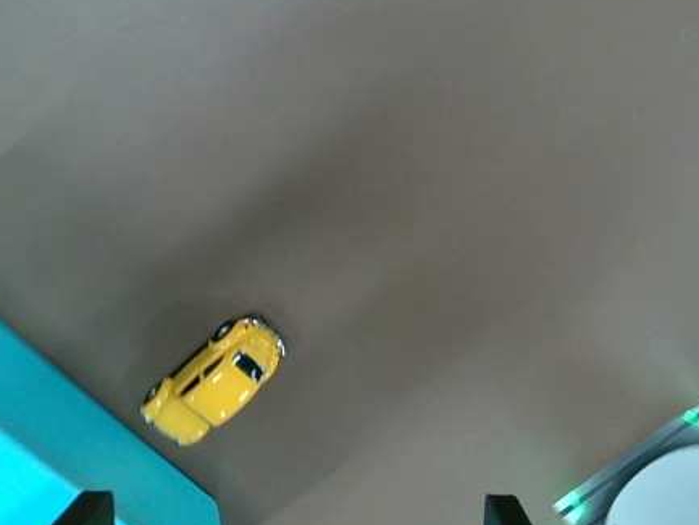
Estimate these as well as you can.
Checking: how far is the car from my camera right now (m)? A rough figure will do.
roughly 0.43 metres
I'd like to know the width of the car. (in m) A rough figure will do.
roughly 0.05 metres
How long is the car in reality (m)? A rough figure will do.
roughly 0.11 metres
